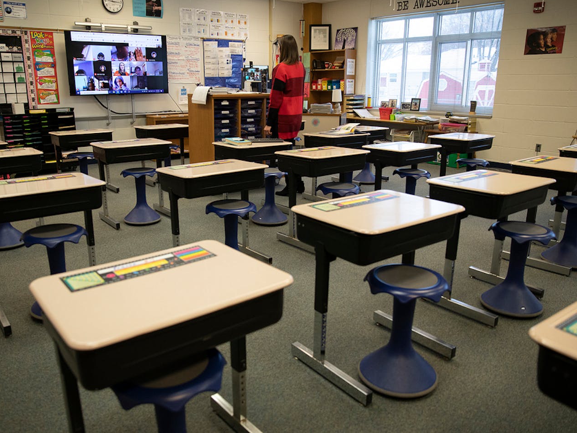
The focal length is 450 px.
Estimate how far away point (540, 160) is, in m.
3.377
